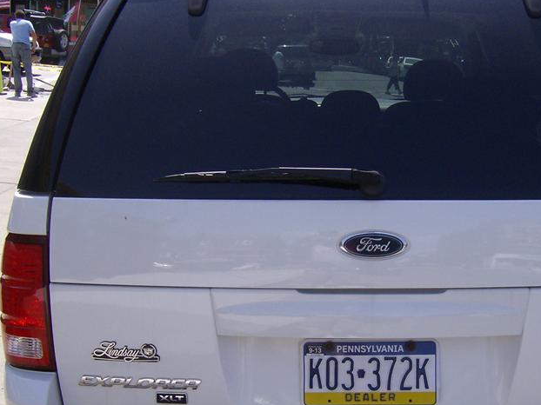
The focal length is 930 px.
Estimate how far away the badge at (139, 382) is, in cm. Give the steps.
Edges: (79, 381), (199, 385)
Physical span ≈ 26.2 cm
Apparent span = √((199 − 79)² + (385 − 381)²) = 120 px
Distance from the camera = focal length × physical span ÷ apparent span = 930 × 26.2 ÷ 120 = 203.1 cm
